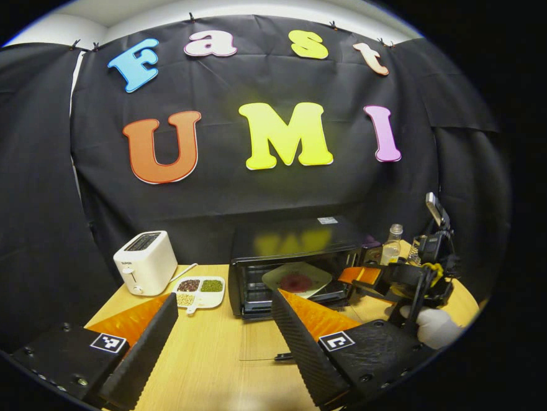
Input: please estimate depth for the toaster at (144, 262)
In mm, please.
Output: approximately 380 millimetres
Input: How far does the camera sit from the table at (215, 363) in mm?
Output: approximately 252 millimetres
Input: From where the camera is, is the surface at (337, 250) the more distant one compared to the divided dish at (199, 291)?
Output: no
Input: please estimate depth for the surface at (158, 250)
In mm, please.
Output: approximately 451 millimetres
Input: What's the depth of the surface at (338, 318) in this frame in mm?
Output: approximately 101 millimetres
Input: Q: distance between the divided dish at (199, 291) and the toaster at (144, 262) in mm?
Output: approximately 172 millimetres
